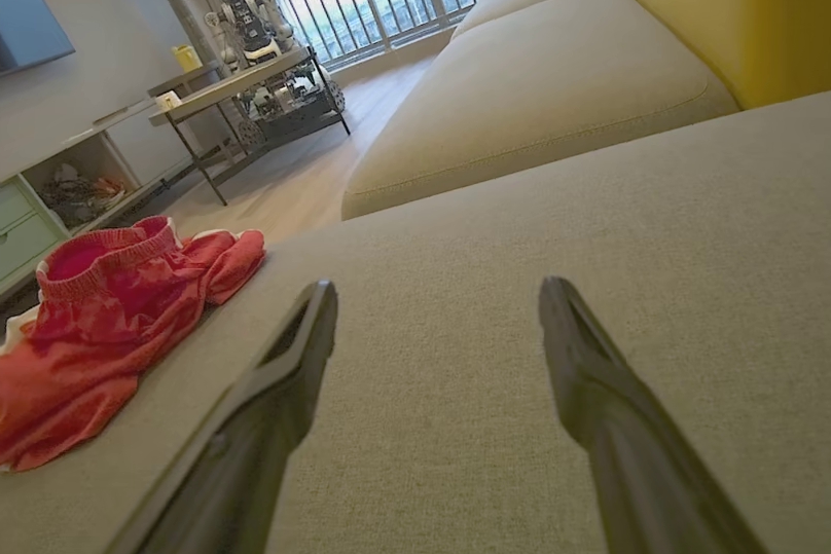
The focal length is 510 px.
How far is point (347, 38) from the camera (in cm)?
422.7
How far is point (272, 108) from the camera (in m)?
3.20
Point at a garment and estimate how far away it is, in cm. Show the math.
Location: (129, 283)
Opposite edges: (39, 266), (145, 370)
Size in the image = sqrt((145 - 39)^2 + (370 - 266)^2) = 148 px
True size: about 12.5 cm
Depth = focal length * true size / size in the image = 510 * 12.5 / 148 = 43.1 cm
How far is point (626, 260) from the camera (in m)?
0.30
